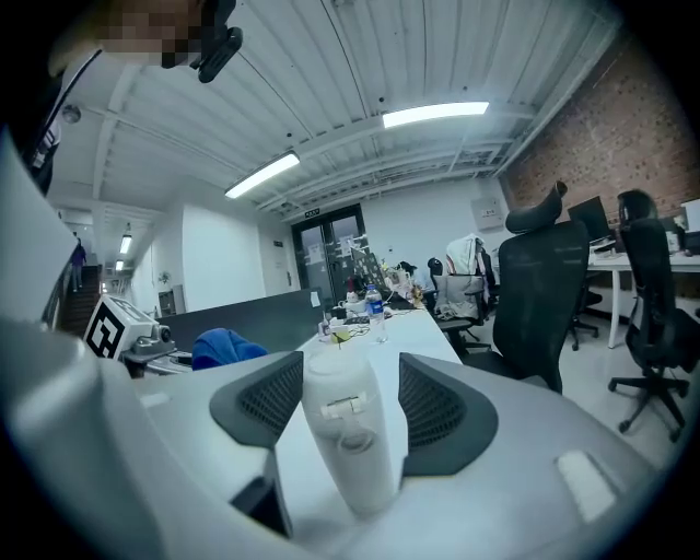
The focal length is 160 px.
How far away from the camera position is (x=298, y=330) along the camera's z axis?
0.680 m

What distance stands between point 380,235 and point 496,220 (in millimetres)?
2388

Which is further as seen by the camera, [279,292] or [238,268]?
[279,292]

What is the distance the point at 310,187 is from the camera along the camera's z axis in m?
2.739

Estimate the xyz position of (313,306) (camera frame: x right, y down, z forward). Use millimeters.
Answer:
(-185, 167, 821)

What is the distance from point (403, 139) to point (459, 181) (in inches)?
67.30

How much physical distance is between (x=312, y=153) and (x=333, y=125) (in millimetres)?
446

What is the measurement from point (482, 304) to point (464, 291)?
0.224 meters

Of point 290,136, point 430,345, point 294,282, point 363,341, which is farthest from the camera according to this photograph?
point 294,282

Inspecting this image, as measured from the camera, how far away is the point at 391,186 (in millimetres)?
2954

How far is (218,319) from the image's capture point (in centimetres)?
36.0

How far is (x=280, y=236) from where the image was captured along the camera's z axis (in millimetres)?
3707

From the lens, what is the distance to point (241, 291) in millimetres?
2451

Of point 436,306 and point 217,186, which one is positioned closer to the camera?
point 436,306

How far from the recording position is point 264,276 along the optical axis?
302.8 centimetres

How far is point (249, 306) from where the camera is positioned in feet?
1.538

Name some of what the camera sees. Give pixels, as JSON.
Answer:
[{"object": "white drink container", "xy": [348, 439]}]

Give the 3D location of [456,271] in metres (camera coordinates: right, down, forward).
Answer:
(1.136, -0.021, 1.593)
